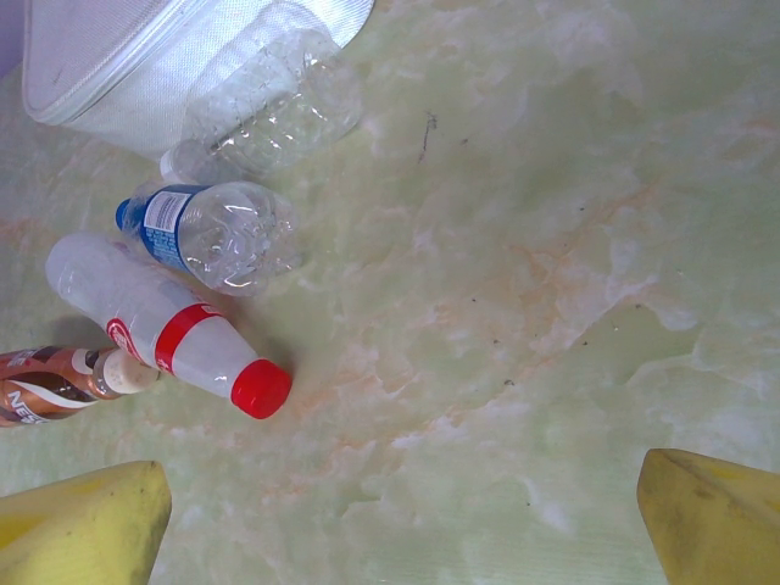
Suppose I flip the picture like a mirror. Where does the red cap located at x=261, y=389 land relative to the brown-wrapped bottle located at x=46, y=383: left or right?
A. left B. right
A.
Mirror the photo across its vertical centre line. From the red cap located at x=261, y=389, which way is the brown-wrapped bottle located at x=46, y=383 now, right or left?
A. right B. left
A.
